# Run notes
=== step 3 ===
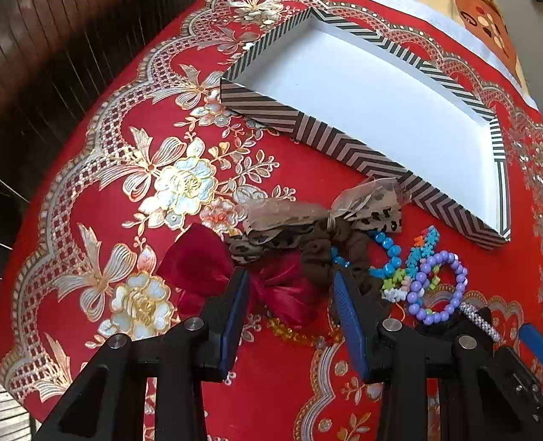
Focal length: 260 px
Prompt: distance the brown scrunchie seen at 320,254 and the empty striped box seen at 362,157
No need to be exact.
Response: 4 inches

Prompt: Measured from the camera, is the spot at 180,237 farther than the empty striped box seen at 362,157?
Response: nope

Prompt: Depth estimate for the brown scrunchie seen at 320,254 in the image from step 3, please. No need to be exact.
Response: 7 inches

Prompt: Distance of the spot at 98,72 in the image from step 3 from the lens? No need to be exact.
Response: 13 inches

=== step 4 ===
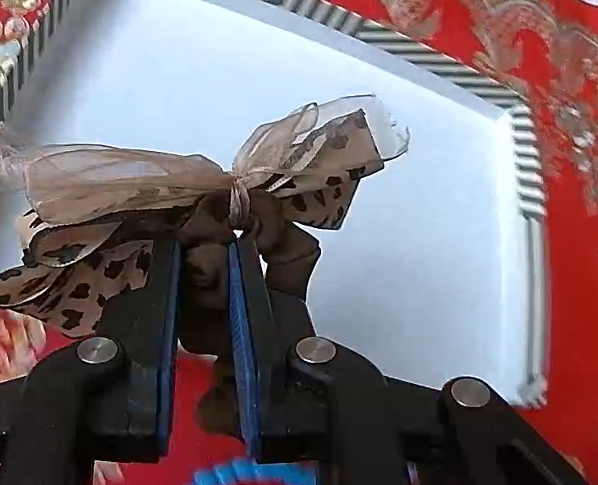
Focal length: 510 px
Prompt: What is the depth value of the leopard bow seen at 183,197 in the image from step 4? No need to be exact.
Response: 5 inches

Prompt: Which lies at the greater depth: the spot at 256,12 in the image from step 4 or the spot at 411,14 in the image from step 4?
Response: the spot at 411,14 in the image from step 4

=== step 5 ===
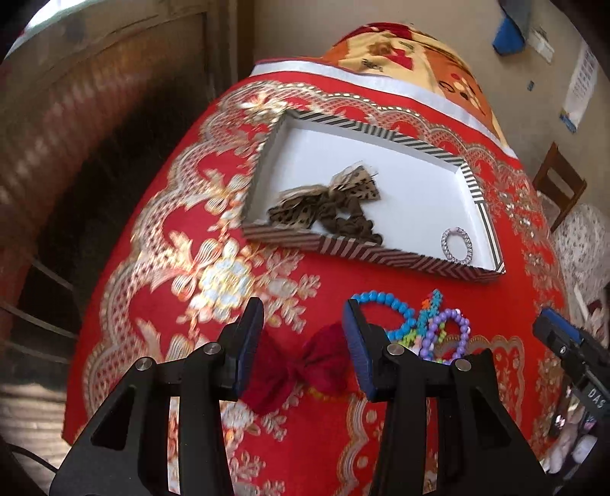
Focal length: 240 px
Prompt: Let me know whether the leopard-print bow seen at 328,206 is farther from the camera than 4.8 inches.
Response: yep

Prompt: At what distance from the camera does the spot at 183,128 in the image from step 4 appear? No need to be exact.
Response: 11 inches

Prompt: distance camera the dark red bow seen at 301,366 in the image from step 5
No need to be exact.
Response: 7 inches

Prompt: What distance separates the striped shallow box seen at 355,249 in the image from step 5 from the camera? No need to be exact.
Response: 9 inches

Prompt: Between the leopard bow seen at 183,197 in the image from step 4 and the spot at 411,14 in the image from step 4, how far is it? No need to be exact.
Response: 13 inches

